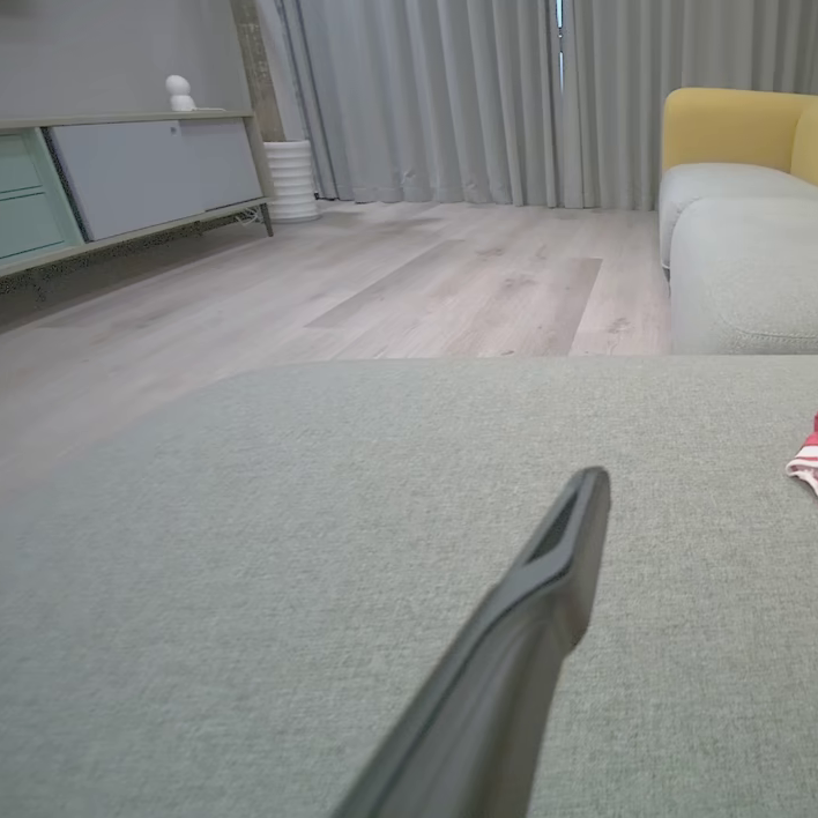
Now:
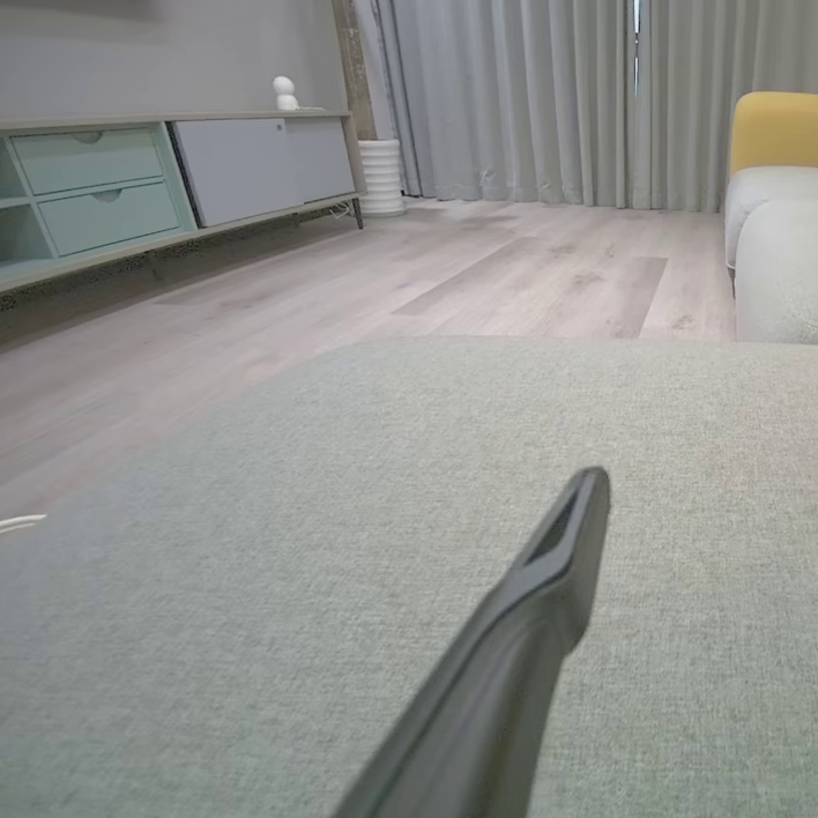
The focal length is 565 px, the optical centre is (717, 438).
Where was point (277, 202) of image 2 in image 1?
[174, 211]
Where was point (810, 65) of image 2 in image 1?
[738, 61]
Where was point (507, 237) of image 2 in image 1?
[432, 241]
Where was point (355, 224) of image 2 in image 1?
[264, 231]
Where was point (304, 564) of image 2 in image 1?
[143, 661]
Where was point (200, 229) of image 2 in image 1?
[87, 243]
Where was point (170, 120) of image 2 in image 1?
[46, 125]
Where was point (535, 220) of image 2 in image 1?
[461, 221]
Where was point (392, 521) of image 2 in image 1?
[251, 600]
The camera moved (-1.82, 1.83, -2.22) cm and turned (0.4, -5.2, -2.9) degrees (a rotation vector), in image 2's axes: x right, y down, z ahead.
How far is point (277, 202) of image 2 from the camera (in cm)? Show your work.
Match in image 1: (174, 211)
Lens distortion: too large to triangulate
Estimated depth ≈ 205.1 cm
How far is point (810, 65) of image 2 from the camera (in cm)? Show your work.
Match in image 1: (738, 61)
Lens distortion: small
Corrected for the turn = (738, 61) rotated by (-0.4, 5.2, 2.9) degrees = (809, 66)
Shift in x = 809 − 810 = -1 px, too small to triangulate
Estimated depth ≈ 316.9 cm
